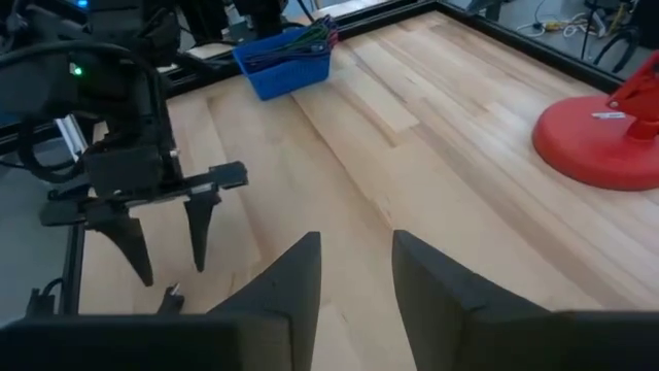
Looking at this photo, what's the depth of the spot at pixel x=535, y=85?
About 506 millimetres
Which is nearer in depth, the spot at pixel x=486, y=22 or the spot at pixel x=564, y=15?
The spot at pixel x=486, y=22
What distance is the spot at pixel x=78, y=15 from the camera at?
About 482 millimetres
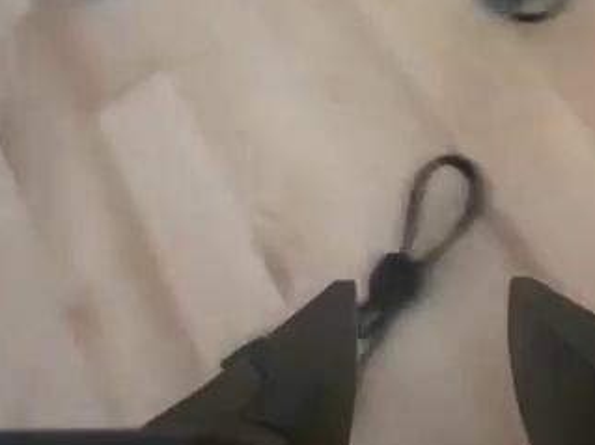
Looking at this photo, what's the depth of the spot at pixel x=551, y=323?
About 82 millimetres
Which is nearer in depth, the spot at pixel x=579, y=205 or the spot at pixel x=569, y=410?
The spot at pixel x=569, y=410
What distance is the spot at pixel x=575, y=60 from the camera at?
About 230 millimetres
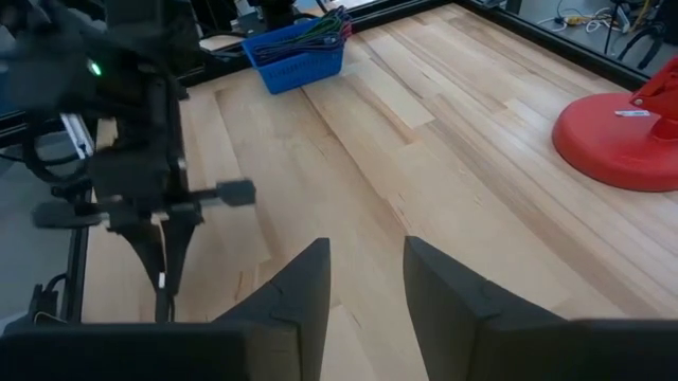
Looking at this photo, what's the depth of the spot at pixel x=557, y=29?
About 2281 millimetres
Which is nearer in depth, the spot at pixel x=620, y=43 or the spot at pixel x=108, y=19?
The spot at pixel x=108, y=19
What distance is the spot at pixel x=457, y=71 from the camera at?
About 548 millimetres
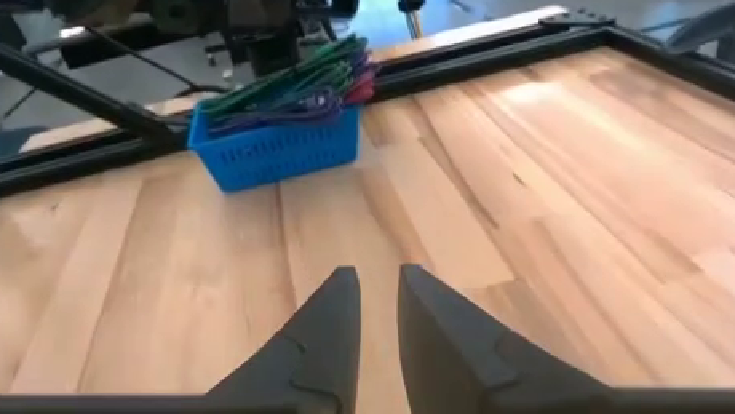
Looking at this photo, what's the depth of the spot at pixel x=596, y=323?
About 285 millimetres
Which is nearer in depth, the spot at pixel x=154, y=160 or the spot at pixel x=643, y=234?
The spot at pixel x=643, y=234
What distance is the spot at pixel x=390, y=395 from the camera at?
About 266 millimetres
